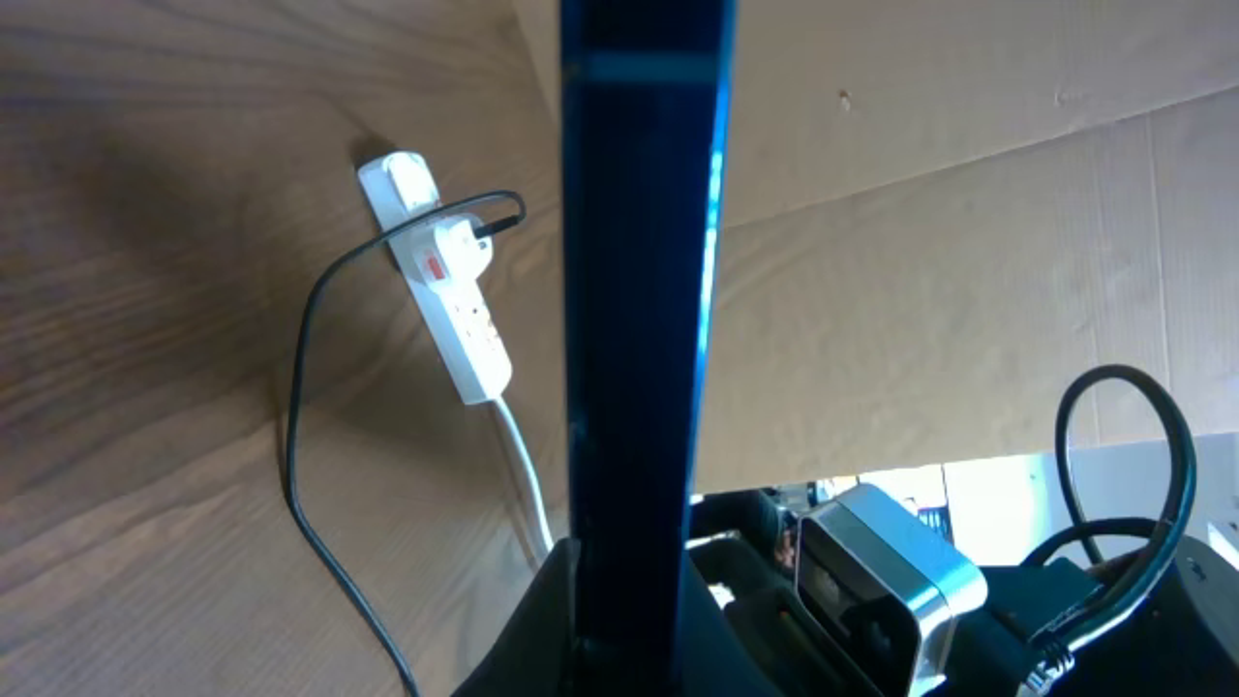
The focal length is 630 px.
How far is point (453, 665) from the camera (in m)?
0.448
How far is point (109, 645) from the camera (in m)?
0.258
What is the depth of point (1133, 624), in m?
0.187
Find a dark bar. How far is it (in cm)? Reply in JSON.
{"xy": [647, 49], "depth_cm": 4.2}
